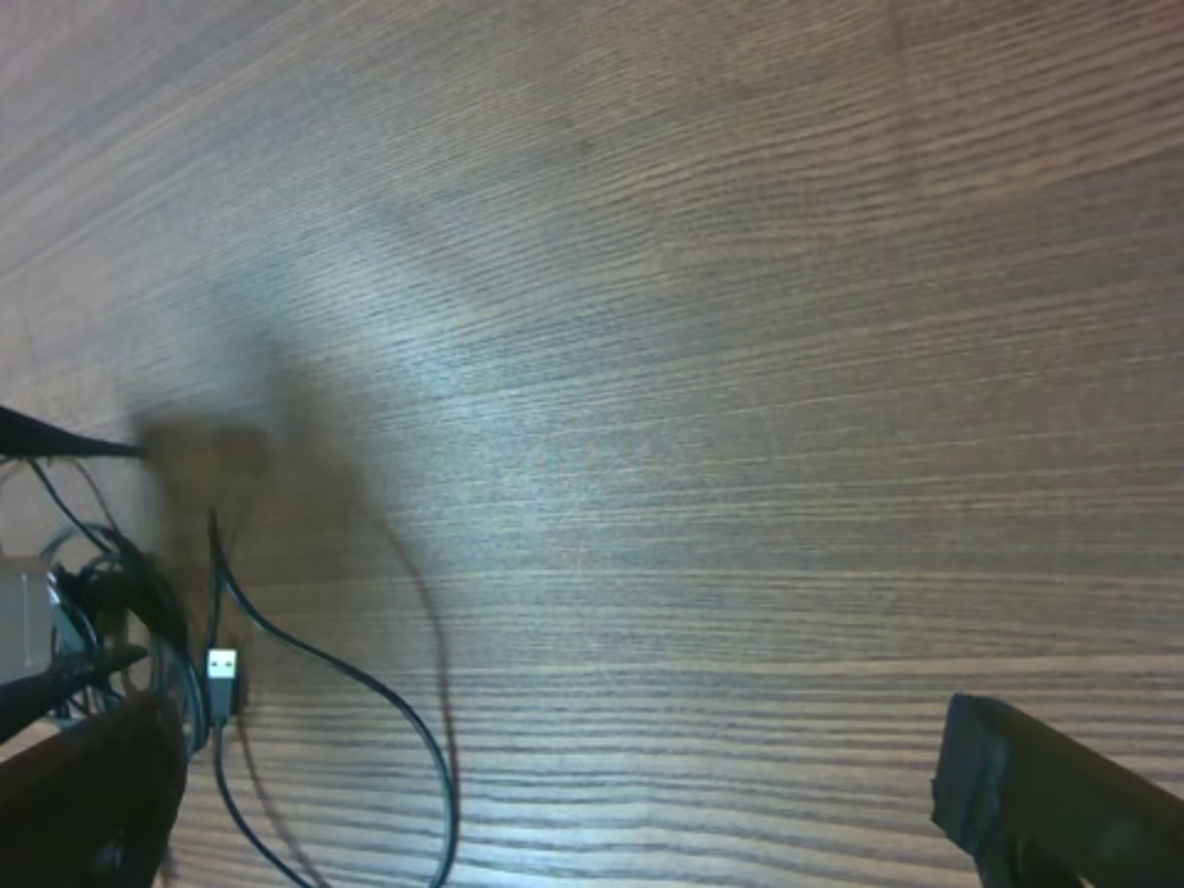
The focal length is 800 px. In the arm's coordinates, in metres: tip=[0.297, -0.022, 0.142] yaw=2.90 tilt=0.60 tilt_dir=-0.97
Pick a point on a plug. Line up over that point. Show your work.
Plug: at (223, 657)
Where the gripper would land: (816, 544)
Offset right in the picture ≈ -0.260 m
Offset up in the picture ≈ -0.075 m
Picture right, in the arm's axes = (cos(yaw), sin(yaw)) = (cos(2.90), sin(2.90)) = (-0.971, 0.239)
Picture up, in the arm's axes = (-sin(yaw), cos(yaw)) = (-0.239, -0.971)
Move = offset right × picture right + offset up × picture up = -0.260 × (-0.971, 0.239) + (-0.075) × (-0.239, -0.971) = (0.270, 0.011) m
New position = tip + move = (0.297, -0.022) + (0.270, 0.011) = (0.567, -0.011) m
Distance to move = √(0.270² + 0.011²) = 0.270 m
Lined up before the move (within 0.02 m)? 0.270 ≥ 0.02, so no
